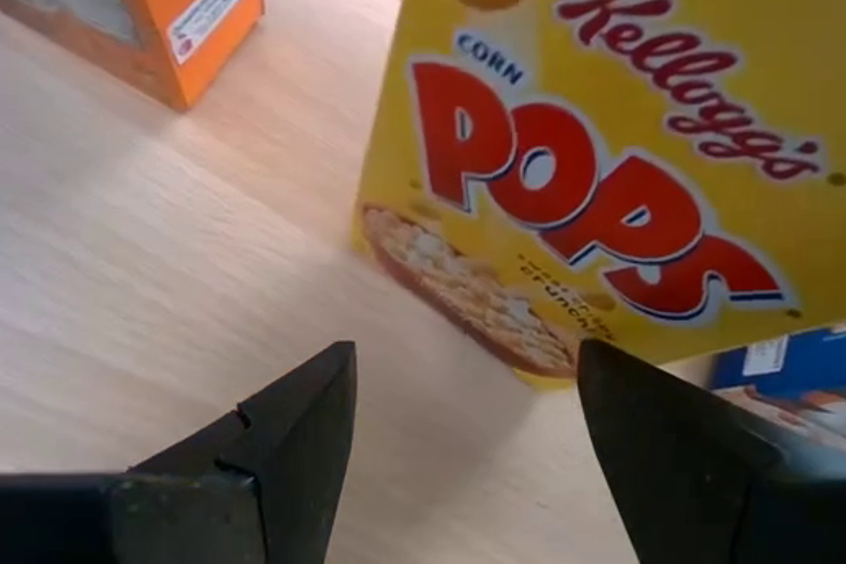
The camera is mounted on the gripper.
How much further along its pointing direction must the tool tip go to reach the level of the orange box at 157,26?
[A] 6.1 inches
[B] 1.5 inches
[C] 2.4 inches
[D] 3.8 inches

B

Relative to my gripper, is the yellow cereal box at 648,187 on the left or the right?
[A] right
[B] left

A

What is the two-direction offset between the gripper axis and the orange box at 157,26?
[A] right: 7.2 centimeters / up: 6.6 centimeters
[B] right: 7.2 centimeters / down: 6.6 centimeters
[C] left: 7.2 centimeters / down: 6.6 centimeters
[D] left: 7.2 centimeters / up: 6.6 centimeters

D

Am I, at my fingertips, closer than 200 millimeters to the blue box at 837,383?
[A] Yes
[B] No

A

